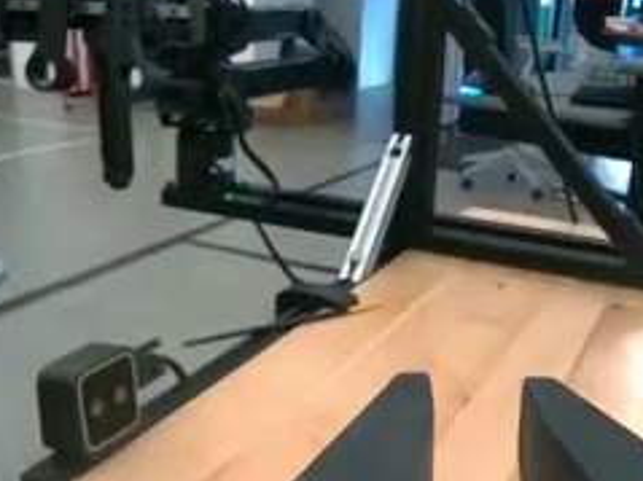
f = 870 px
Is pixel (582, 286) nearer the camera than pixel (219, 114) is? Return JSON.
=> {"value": true}
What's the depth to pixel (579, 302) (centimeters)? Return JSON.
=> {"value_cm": 70.5}
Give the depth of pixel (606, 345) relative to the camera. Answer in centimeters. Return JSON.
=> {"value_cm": 62.0}
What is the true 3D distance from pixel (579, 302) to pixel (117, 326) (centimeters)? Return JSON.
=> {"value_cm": 216.6}
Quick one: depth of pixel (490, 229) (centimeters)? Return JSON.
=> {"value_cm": 83.5}
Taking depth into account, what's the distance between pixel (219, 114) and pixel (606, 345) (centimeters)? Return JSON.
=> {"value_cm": 46.6}
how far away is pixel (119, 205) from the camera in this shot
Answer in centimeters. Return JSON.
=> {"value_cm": 394.2}
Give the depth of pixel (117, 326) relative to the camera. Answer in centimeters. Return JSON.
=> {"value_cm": 269.7}
